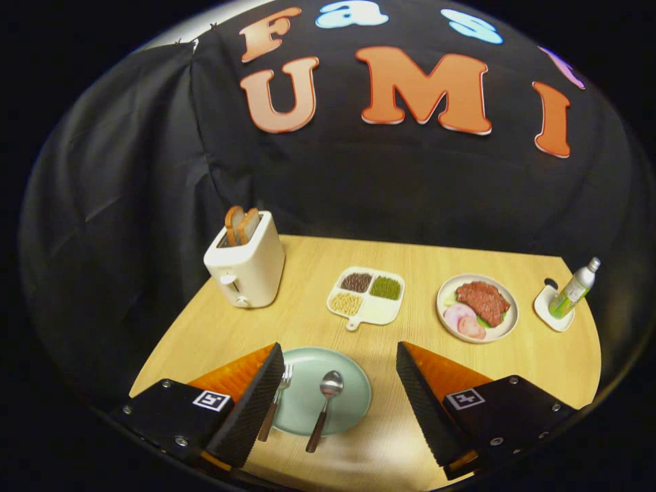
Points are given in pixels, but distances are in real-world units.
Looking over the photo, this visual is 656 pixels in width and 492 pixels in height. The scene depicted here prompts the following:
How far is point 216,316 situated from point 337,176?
58.6 cm

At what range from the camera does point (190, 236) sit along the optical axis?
34.22 inches

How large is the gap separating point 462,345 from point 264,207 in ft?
2.874

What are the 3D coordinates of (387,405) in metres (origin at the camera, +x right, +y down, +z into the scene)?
(0.094, 0.302, 0.269)

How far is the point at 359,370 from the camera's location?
12.60 inches

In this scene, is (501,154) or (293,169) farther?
(293,169)

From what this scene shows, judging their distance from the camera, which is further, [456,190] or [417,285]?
[456,190]

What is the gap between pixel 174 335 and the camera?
1.410 feet

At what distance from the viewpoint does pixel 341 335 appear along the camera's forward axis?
420 mm

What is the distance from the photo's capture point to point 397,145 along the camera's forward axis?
1.803 feet

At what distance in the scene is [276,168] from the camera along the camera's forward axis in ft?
2.468

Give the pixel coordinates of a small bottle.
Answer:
[573,288]

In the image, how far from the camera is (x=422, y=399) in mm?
74

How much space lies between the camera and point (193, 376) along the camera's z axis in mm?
333

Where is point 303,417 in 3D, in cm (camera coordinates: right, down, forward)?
(-4.7, 31.9, 26.0)

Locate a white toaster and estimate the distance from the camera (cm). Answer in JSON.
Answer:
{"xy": [246, 266], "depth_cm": 42.8}

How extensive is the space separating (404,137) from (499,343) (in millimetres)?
625

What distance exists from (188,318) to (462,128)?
932 mm

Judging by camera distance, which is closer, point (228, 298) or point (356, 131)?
point (228, 298)

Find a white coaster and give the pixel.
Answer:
(543, 313)
